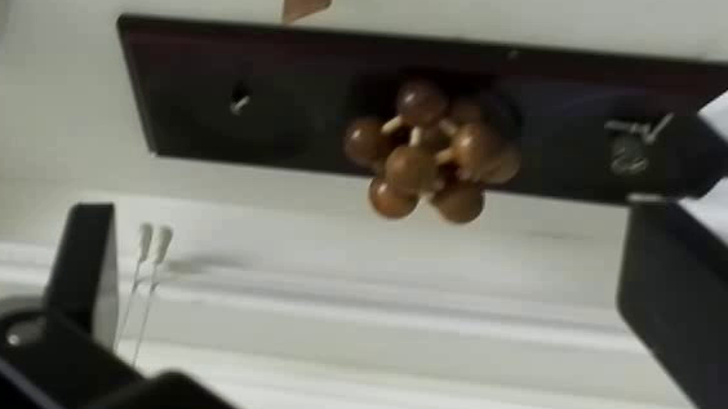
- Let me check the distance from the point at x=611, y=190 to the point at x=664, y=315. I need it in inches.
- 12.5 in
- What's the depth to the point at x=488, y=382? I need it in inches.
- 22.5 in
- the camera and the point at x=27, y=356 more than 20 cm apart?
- no
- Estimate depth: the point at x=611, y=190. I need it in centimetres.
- 46.8 cm
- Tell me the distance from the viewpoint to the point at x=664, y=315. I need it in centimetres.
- 15.9 cm
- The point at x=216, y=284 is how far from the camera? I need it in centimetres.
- 52.3 cm
